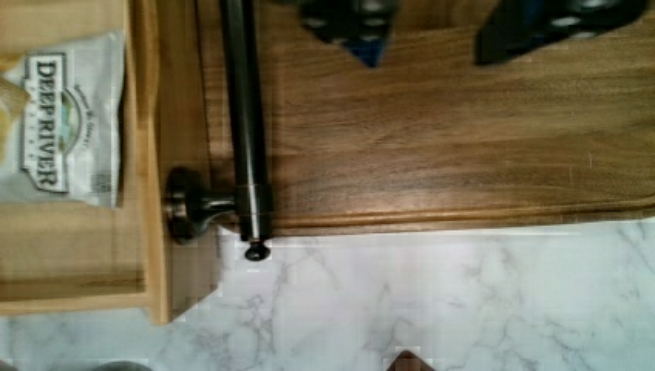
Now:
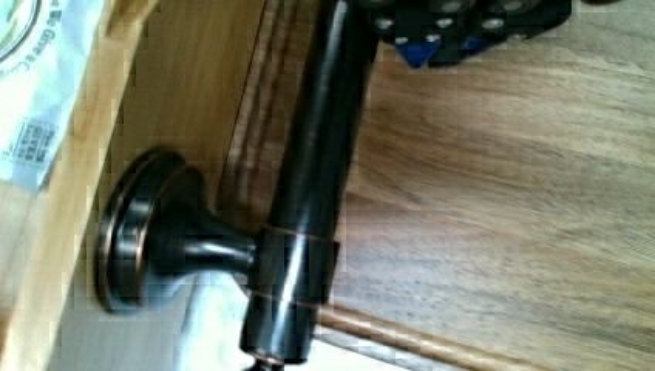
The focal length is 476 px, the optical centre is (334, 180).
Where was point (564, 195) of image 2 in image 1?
[373, 120]
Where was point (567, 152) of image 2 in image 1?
[369, 96]
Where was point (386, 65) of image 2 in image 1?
[263, 77]
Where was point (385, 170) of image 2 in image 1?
[276, 137]
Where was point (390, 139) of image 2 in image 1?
[274, 119]
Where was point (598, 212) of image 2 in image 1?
[392, 124]
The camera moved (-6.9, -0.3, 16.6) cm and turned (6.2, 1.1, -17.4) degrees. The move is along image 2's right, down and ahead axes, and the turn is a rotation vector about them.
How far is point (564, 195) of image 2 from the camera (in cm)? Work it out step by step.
Same point in image 1: (373, 120)
Lens distortion: small
Without the rotation = (373, 120) rotated by (-6.2, -1.1, 17.4) degrees = (372, 184)
Disparity in x = 372 − 564 = -192 px
Pixels from centre = 372 − 334 = 38 px
Depth = (focal length × move right − pixels from centre × move ahead) / disparity = (476 × (-6.9) − 38 × 16.6) / (-192) = (-3284.4 − 630.8) / (-192) = -3915.2 / (-192) = 20.4 cm
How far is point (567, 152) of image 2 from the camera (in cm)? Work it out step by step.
Same point in image 1: (369, 96)
Lens distortion: small
Without the rotation = (369, 96) rotated by (-6.2, -1.1, 17.4) degrees = (375, 160)
Disparity in x = 375 − 567 = -192 px
Pixels from centre = 375 − 334 = 41 px
Depth = (focal length × move right − pixels from centre × move ahead) / disparity = (476 × (-6.9) − 41 × 16.6) / (-192) = (-3284.4 − 680.6) / (-192) = -3965 / (-192) = 20.7 cm
